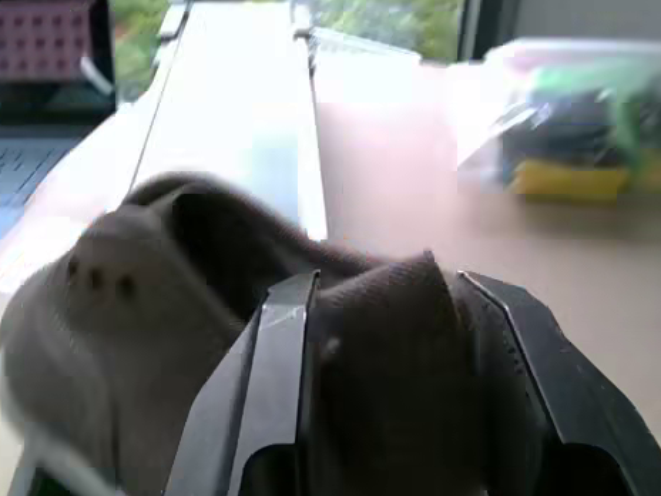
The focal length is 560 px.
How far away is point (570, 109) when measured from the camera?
361mm

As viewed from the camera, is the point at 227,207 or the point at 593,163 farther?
the point at 593,163

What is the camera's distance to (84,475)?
0.110 meters

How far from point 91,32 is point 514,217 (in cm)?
49.1

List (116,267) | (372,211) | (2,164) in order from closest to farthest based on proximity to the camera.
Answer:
(116,267)
(372,211)
(2,164)

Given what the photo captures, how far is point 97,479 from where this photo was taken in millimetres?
109

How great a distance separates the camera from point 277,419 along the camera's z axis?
2.43 inches

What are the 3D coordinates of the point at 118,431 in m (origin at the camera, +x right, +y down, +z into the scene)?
(-0.041, 0.036, 0.108)

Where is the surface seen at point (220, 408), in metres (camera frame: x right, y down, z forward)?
(-0.013, 0.019, 0.065)

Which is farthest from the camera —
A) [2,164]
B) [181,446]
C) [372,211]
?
[2,164]

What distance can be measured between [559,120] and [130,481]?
13.28 inches

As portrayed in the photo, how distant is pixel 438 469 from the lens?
0.081m

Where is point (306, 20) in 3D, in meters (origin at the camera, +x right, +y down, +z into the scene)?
(-0.018, -0.177, 0.441)

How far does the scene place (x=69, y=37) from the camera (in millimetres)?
601

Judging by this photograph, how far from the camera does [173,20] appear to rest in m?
0.447

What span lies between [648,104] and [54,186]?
38.6 cm

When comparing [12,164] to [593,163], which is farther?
[12,164]

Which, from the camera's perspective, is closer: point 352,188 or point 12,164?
point 352,188

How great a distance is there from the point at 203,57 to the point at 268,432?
36.7 centimetres

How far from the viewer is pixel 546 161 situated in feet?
1.181

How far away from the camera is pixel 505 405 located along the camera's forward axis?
72 millimetres

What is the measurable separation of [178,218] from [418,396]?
6.3 cm

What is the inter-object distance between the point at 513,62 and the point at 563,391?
45.4cm
